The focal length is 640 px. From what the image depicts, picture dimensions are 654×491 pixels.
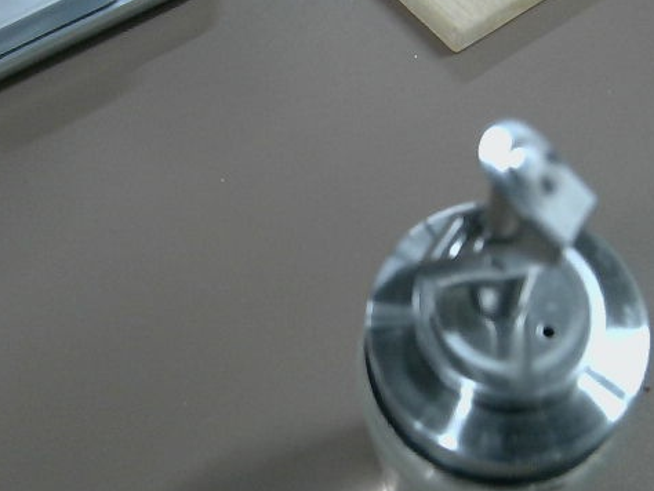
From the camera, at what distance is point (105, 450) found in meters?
0.281

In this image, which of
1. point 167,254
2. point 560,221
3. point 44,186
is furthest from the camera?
point 44,186

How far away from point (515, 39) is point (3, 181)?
0.290m

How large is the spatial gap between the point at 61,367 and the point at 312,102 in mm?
184

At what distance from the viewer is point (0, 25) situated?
1.167ft

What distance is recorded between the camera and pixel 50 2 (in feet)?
1.180

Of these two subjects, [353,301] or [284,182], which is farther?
[284,182]

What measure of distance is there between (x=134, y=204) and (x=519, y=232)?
0.284 m

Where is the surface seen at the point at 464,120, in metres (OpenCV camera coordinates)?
(0.072, -0.066, 0.333)

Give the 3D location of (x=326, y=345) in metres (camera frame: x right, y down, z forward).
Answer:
(0.000, 0.045, 0.288)

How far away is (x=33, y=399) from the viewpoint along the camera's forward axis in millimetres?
296

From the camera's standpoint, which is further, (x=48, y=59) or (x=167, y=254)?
(x=48, y=59)

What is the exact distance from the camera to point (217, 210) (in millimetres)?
329

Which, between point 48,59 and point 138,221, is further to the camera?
point 48,59

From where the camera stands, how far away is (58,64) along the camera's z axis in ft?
1.276

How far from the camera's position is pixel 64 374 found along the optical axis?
0.981 feet

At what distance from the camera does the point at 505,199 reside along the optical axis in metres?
0.079

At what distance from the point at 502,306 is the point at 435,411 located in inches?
0.89

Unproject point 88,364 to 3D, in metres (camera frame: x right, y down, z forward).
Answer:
(-0.109, 0.055, 0.300)

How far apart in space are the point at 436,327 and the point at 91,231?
0.867 feet

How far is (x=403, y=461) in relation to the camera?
127 millimetres

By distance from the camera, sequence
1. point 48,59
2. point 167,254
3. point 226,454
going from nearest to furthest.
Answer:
point 226,454, point 167,254, point 48,59

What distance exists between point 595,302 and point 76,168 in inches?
12.15
